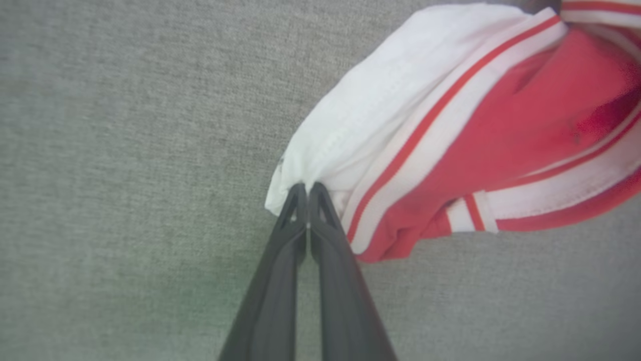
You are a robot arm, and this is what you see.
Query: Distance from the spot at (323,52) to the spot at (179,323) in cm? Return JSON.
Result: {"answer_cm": 14.0}
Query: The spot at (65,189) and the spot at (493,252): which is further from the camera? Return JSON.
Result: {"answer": "spot at (493,252)"}
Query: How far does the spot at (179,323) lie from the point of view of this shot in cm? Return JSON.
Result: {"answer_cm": 10.8}
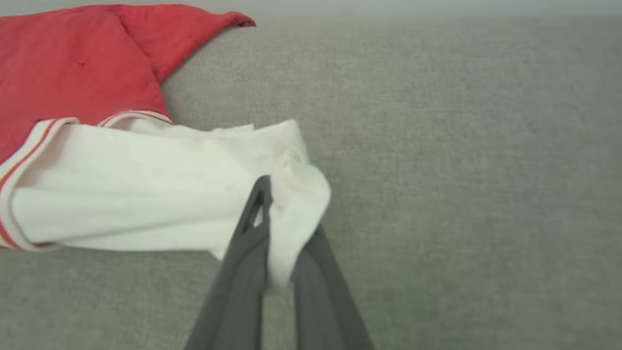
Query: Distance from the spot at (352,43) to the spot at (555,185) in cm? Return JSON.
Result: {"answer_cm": 13.7}
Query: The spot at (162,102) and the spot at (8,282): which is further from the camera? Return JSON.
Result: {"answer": "spot at (162,102)"}
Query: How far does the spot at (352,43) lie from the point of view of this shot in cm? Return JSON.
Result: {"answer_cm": 21.3}
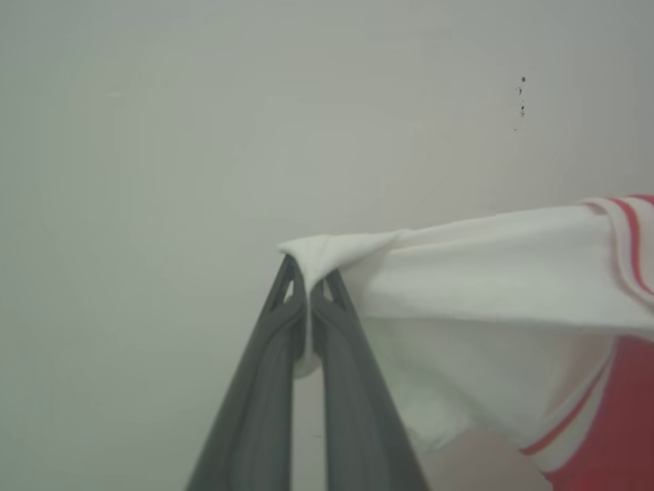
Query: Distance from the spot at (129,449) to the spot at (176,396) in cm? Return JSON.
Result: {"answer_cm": 10.4}
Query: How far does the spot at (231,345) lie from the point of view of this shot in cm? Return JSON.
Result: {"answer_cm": 36.2}
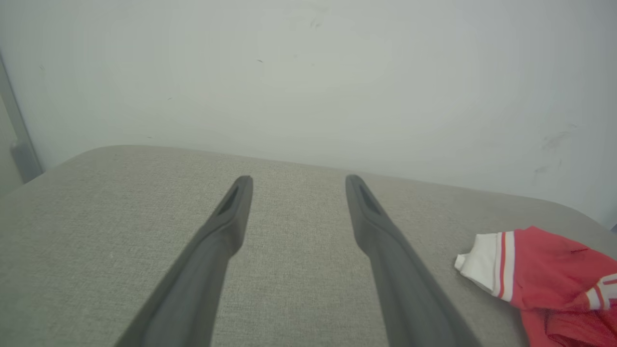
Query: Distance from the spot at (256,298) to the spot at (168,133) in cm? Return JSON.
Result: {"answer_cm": 53.1}
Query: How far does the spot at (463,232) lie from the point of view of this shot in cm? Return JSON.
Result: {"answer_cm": 34.2}
